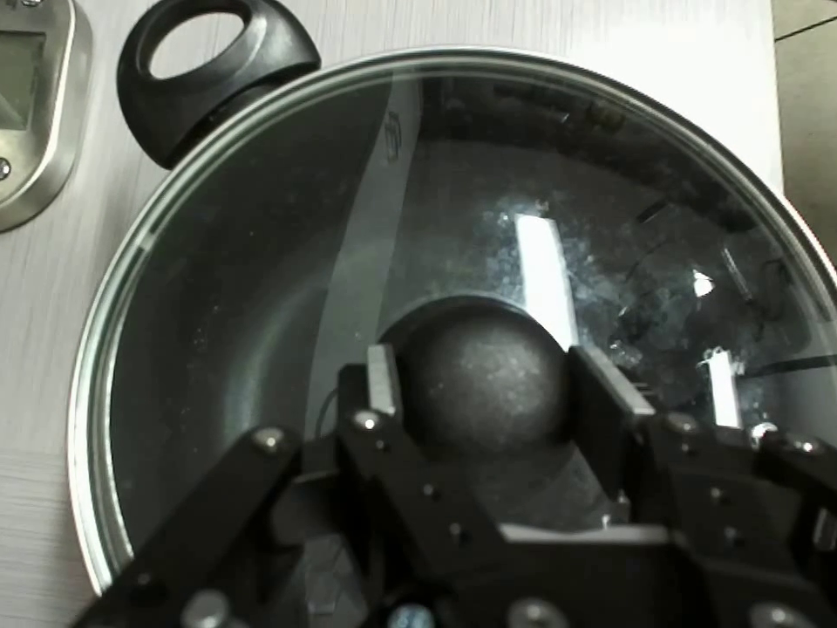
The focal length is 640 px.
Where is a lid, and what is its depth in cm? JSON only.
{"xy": [452, 173], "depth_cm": 24.0}
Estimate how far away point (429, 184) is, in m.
0.24
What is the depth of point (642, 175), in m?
0.23
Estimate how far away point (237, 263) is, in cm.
24.1
